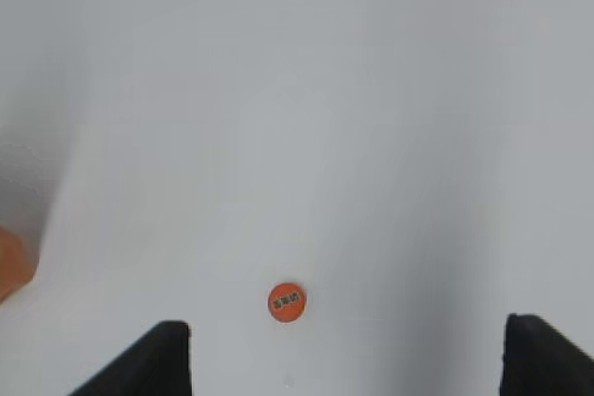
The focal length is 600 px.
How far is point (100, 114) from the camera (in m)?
0.50
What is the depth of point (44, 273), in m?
0.47
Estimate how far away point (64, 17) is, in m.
0.52
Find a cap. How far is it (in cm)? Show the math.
Position in the image: (286, 301)
Edge pixels: (287, 282), (287, 322)
Size in the image = 322 - 282 = 40 px
Real size ≈ 3.0 cm
Depth = focal length × real size / size in the image = 600 × 3.0 / 40 = 45.0 cm
